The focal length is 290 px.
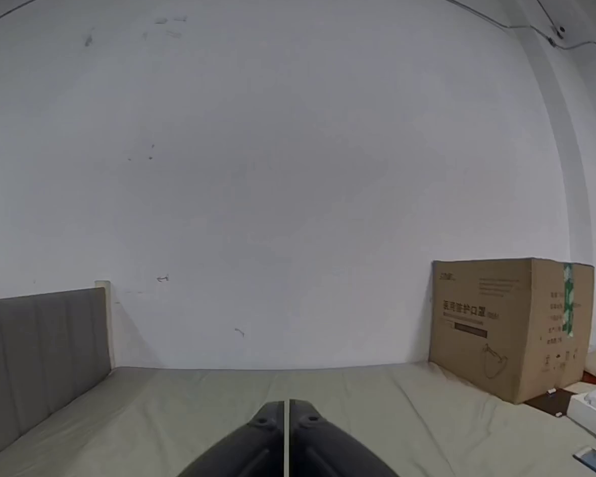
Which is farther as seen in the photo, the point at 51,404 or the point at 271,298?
the point at 271,298

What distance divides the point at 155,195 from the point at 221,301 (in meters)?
0.554

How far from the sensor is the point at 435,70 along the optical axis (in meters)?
1.491

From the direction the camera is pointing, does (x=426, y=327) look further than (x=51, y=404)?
Yes

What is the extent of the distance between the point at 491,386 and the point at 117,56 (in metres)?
2.358

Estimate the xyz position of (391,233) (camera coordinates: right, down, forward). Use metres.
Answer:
(0.440, -0.033, 1.314)

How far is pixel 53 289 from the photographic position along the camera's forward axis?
1.021m

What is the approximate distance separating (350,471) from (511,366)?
3.500ft

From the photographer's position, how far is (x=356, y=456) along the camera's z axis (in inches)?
2.45

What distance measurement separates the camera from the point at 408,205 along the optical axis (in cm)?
134.3

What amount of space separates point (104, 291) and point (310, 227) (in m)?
0.937

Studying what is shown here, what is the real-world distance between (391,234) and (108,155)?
1.391 metres

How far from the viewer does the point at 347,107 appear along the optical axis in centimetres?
135.4

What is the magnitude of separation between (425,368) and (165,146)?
1.551 metres

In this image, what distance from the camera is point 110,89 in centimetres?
118.2

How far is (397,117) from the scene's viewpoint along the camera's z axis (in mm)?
1393

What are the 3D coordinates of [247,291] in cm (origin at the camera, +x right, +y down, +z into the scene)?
(-21.1, 22.2, 117.8)

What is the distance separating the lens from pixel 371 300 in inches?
49.72

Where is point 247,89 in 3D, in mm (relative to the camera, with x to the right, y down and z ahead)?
(-232, -734, 1286)

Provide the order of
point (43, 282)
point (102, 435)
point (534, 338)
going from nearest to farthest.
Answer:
point (102, 435) → point (534, 338) → point (43, 282)

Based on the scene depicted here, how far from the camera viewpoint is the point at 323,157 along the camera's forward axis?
1300 millimetres

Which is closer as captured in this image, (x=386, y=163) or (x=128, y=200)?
(x=128, y=200)

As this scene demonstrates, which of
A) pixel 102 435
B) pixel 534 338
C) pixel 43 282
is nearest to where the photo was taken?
pixel 102 435
